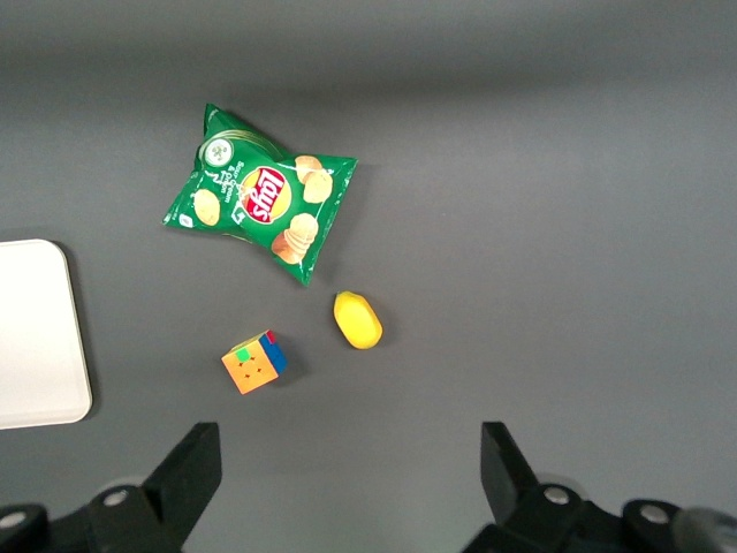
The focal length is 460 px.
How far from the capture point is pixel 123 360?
604 mm

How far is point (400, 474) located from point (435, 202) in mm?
379

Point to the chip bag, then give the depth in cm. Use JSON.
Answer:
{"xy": [259, 206], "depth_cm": 52.7}

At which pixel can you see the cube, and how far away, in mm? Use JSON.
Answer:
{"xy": [255, 363], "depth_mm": 561}

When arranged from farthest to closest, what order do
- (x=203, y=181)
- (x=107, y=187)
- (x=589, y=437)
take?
(x=589, y=437), (x=107, y=187), (x=203, y=181)

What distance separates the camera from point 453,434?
633mm

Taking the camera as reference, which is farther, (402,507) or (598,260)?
(402,507)

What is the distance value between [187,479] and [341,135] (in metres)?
0.500

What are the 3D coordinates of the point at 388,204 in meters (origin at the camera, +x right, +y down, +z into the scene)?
(0.017, -0.087, 0.580)

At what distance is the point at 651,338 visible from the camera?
0.618m

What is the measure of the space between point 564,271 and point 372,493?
40.4 cm

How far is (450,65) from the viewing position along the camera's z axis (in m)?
0.551

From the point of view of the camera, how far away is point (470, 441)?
64.4 centimetres

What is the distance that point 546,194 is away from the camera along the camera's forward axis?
580 millimetres

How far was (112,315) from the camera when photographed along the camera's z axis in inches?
23.40

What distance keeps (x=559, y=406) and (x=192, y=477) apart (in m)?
0.604

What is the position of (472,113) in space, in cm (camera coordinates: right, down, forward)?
(11.9, -19.6, 56.2)

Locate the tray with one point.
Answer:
[39,334]

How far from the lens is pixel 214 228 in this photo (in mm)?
542

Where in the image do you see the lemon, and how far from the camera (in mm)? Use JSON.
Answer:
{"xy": [358, 319], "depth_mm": 562}

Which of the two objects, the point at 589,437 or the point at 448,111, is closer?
the point at 448,111
